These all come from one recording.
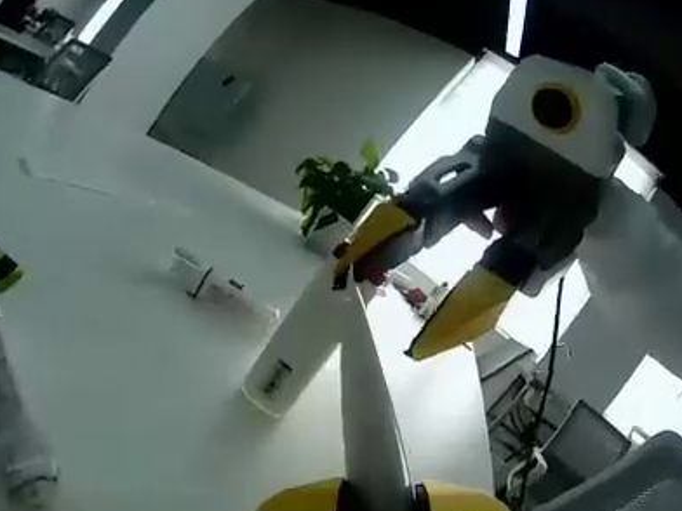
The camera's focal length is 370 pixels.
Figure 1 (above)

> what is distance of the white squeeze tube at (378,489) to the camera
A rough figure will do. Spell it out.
Ninety-one millimetres.
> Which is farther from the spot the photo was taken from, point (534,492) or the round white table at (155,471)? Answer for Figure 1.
Point (534,492).
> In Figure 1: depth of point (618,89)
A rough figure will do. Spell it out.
One hundred forty-one millimetres.
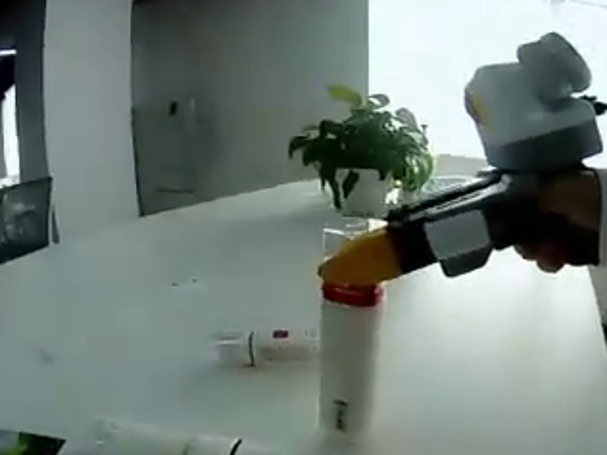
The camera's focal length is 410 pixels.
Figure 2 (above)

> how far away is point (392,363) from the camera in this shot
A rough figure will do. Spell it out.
Three hundred eighty-one millimetres.
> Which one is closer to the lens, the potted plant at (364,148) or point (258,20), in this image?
The potted plant at (364,148).
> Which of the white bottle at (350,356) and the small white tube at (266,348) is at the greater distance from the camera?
The small white tube.
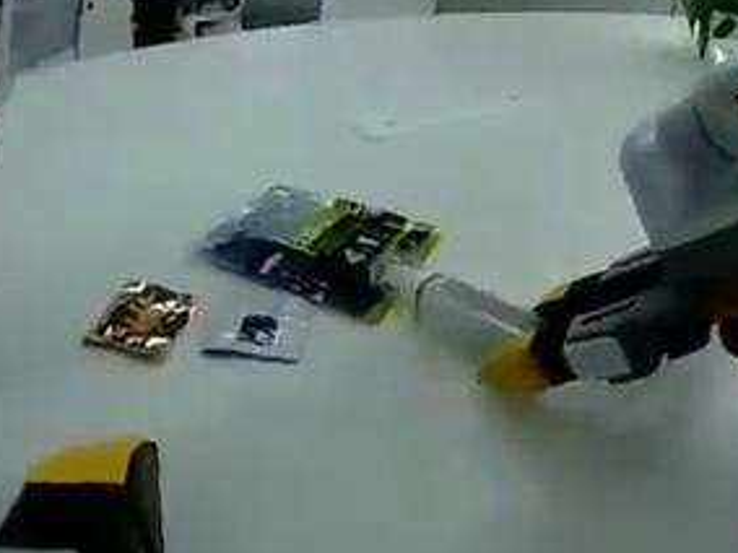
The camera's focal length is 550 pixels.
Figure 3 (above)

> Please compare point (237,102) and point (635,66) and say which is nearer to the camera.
Point (237,102).
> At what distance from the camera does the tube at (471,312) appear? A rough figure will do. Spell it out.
Three hundred nine millimetres.
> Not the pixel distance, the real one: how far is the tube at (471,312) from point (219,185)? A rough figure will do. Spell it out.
Two hundred seventy-eight millimetres.
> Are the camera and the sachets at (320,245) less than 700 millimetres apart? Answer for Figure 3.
Yes.
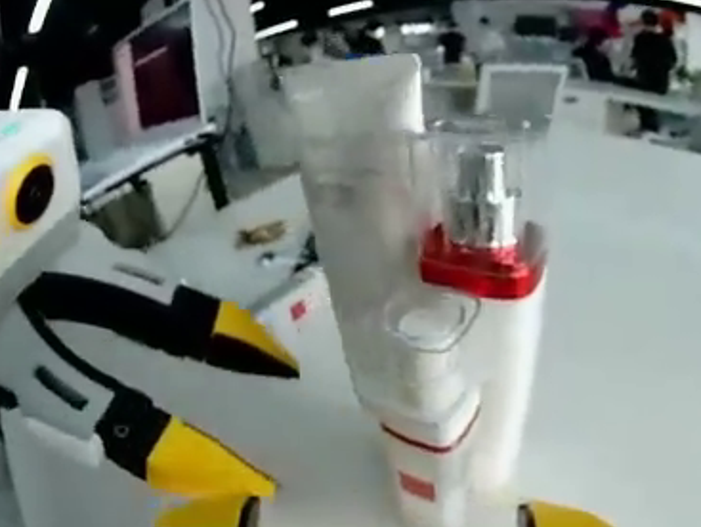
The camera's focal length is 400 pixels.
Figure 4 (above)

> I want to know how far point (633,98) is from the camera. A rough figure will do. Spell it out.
One thousand seven hundred seventy-nine millimetres.
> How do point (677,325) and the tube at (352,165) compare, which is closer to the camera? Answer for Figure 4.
The tube at (352,165).
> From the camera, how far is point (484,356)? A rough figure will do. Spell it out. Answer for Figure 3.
Three hundred thirteen millimetres.
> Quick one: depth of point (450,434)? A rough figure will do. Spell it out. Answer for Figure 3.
Two hundred seventy millimetres.
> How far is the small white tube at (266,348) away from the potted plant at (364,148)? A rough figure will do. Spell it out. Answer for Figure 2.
Seven hundred forty-eight millimetres.
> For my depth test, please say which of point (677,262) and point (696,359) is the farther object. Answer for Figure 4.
Point (677,262).
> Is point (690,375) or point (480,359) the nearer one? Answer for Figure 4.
Point (480,359).
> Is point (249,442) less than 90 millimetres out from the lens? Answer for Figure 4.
No.
